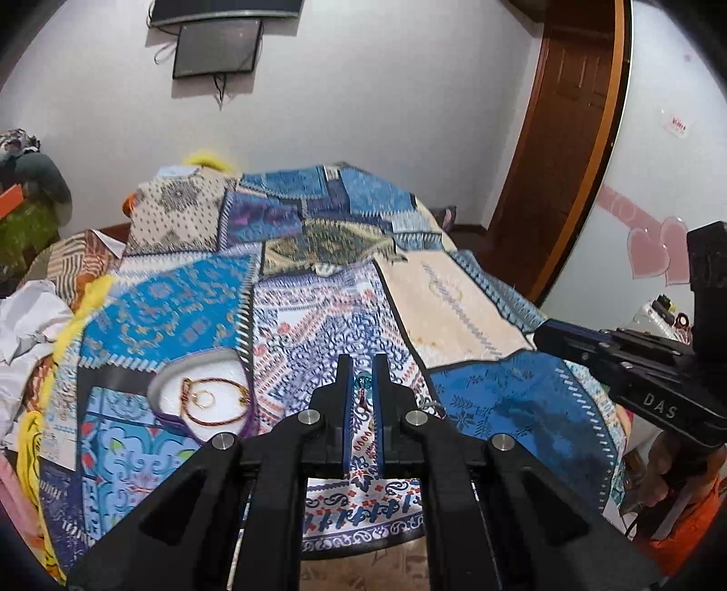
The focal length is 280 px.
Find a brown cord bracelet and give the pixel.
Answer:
(214, 400)

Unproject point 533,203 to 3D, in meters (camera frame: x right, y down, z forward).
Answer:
(1.191, -0.631, 1.644)

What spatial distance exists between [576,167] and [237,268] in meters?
1.869

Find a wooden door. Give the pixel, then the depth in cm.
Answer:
(559, 137), 130.9 cm

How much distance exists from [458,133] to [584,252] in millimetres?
1147

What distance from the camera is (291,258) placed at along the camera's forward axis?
0.438 metres

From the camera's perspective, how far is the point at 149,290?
28.1 cm

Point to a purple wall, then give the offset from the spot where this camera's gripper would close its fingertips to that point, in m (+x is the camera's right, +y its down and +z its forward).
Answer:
(193, 364), offset (-0.156, 0.030, 0.084)

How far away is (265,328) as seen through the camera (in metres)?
0.293

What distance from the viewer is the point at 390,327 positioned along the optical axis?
0.284 metres

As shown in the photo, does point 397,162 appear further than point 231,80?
Yes

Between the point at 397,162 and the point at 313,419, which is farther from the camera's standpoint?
the point at 397,162

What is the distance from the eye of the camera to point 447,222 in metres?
1.628

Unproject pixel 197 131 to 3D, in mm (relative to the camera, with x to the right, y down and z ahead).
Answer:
(-812, -788, 1010)

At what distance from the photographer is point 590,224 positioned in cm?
88.8

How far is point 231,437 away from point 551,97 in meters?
2.322

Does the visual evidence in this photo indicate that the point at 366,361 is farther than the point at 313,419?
Yes

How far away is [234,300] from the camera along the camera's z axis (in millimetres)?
315

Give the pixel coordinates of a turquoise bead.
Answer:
(364, 381)

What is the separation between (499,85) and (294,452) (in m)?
2.235

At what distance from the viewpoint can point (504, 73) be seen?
4.371 ft
